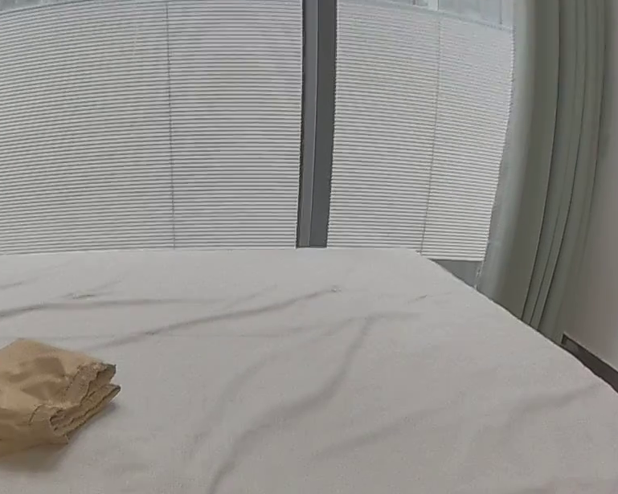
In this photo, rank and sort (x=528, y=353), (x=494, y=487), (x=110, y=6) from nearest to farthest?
(x=494, y=487), (x=528, y=353), (x=110, y=6)

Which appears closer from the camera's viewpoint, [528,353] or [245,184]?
[528,353]

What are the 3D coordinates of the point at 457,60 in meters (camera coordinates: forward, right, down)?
(1.483, 0.547, -0.665)

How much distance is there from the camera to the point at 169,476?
0.39m

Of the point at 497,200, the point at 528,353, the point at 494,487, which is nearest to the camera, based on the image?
the point at 494,487

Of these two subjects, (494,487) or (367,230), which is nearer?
(494,487)

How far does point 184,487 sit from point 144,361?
0.949 ft

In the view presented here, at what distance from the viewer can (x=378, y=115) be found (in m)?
1.47

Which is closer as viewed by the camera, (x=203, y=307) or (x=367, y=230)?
(x=203, y=307)

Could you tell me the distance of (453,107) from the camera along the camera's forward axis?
4.973 feet

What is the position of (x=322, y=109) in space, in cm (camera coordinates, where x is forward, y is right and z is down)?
(139.2, 5.5, -45.0)

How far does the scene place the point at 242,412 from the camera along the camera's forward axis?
52.5 cm

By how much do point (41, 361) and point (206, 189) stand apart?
1.03 meters

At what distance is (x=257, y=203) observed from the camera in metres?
1.53

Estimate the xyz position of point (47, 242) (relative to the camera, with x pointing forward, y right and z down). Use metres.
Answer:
(1.333, -0.940, -0.049)

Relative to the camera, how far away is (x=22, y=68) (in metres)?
1.21

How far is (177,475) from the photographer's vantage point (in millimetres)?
393

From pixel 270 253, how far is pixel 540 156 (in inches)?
40.47

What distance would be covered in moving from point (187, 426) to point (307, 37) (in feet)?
4.38

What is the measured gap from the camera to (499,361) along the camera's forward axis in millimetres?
765

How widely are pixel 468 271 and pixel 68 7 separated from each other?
1743 mm

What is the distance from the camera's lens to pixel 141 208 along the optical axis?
1415 millimetres

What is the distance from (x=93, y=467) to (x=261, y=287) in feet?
2.16
